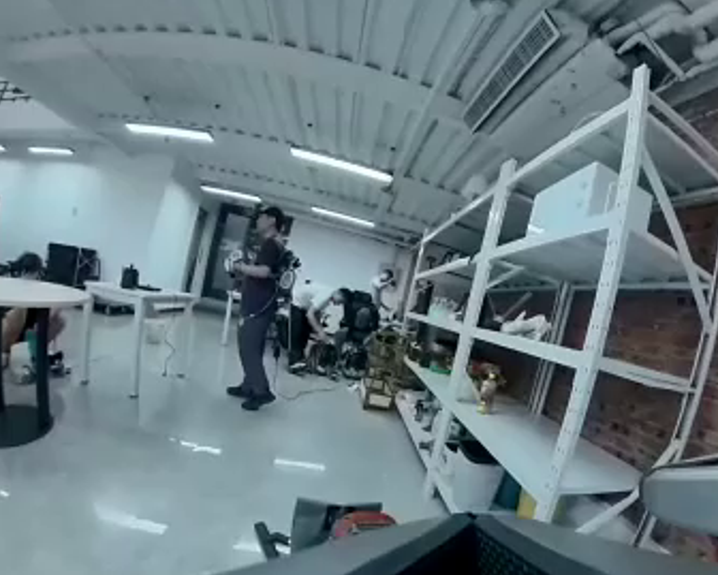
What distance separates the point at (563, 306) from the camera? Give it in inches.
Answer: ~65.1 inches
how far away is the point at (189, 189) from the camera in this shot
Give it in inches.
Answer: ~236.1 inches
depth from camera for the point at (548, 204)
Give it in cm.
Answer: ~120.7 centimeters
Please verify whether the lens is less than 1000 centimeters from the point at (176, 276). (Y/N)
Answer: Y
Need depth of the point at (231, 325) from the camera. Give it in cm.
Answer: ~633.7 centimeters
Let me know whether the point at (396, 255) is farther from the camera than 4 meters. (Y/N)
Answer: Y
